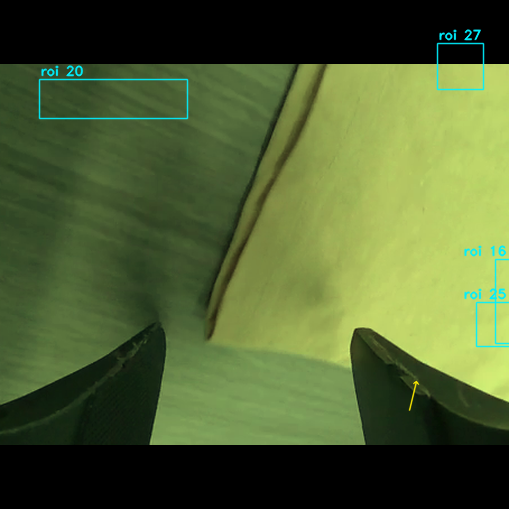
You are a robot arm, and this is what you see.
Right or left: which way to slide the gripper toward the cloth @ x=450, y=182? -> right
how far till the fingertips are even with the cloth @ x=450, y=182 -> 51 millimeters
